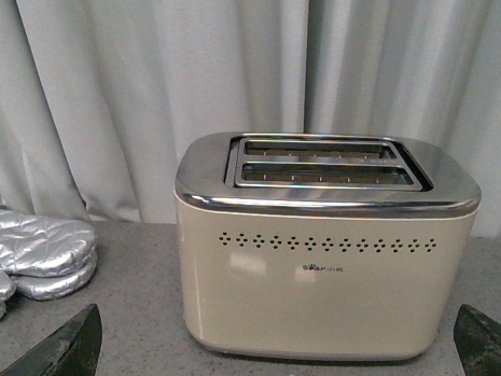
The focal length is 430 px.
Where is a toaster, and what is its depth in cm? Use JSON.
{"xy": [325, 248], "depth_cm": 33.6}
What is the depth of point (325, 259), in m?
0.340
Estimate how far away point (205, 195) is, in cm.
33.1
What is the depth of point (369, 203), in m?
0.320
